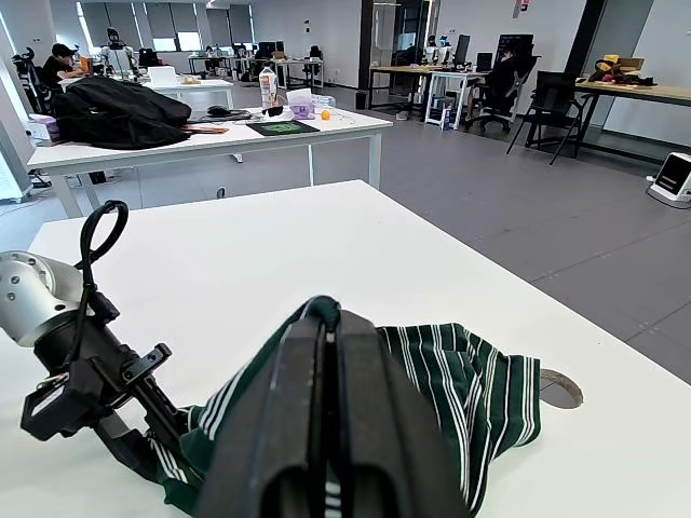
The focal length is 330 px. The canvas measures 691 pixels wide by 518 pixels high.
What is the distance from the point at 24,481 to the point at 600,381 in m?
0.53

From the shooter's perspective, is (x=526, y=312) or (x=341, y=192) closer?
(x=526, y=312)

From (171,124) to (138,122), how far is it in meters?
0.11

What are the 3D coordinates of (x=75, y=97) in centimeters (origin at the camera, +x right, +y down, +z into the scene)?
(-83.8, -57.4, 101.3)

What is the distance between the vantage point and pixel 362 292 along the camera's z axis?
0.47 m

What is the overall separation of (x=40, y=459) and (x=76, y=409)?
0.13m

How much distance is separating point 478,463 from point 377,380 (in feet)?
0.80

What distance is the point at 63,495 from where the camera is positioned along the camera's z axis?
25.2 centimetres

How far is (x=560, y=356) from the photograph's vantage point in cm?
35.3

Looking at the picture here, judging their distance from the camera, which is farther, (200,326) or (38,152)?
(38,152)

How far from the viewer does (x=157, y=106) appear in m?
1.10

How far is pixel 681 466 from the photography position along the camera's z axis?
25.5 centimetres

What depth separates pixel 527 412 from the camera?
0.28 meters

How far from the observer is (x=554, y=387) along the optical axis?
1.095ft

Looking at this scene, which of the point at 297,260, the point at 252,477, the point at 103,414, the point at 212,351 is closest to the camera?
the point at 252,477

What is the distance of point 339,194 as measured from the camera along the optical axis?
0.76 meters

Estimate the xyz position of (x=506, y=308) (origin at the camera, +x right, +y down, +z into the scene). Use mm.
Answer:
(213, 35, 428)

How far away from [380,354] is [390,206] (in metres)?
0.67

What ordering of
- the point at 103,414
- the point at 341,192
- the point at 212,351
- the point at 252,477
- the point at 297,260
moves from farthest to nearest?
the point at 341,192, the point at 297,260, the point at 212,351, the point at 103,414, the point at 252,477

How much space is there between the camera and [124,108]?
1.02m

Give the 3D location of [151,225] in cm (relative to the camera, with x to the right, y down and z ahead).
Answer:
(-37.8, -11.1, 64.7)

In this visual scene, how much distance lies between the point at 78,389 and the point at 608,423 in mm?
418

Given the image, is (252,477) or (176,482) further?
(176,482)
